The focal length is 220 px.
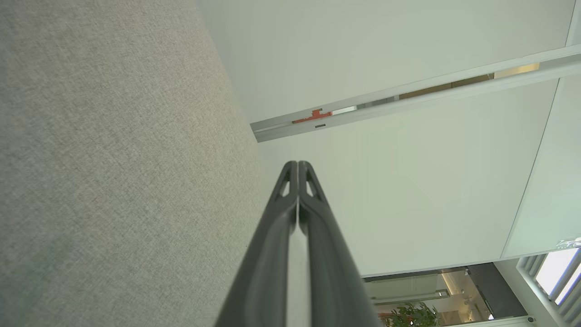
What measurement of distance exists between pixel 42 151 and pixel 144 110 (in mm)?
85

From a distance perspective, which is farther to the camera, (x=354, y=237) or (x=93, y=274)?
(x=354, y=237)

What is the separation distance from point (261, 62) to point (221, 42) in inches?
5.17

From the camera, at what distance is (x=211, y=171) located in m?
0.28

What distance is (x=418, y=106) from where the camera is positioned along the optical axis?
0.71 m

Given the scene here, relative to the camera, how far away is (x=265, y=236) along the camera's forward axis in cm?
6.6

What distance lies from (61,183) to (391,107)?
77.6 centimetres

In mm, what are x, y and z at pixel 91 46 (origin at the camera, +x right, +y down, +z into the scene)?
(-152, -84, 161)

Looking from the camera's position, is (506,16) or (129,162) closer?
(129,162)

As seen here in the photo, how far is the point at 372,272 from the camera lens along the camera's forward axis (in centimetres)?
118.8

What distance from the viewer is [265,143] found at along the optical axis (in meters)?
0.82

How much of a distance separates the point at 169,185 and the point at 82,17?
15.0cm

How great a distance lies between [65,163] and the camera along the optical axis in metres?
0.13

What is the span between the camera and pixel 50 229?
0.397 feet

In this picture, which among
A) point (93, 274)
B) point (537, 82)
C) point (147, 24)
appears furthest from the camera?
point (537, 82)

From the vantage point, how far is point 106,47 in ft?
0.57

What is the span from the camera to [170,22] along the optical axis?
26.0 centimetres

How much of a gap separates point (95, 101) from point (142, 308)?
16.0 cm

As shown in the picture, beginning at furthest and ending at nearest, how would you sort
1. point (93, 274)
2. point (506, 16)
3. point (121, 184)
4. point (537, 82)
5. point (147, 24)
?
point (537, 82)
point (506, 16)
point (147, 24)
point (121, 184)
point (93, 274)

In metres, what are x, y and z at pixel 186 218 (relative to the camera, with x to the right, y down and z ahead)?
(-0.104, 0.063, 0.221)

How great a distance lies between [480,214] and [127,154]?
48.83 inches

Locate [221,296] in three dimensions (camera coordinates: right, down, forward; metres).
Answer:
(-0.078, 0.160, 0.247)

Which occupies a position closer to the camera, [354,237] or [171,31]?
[171,31]
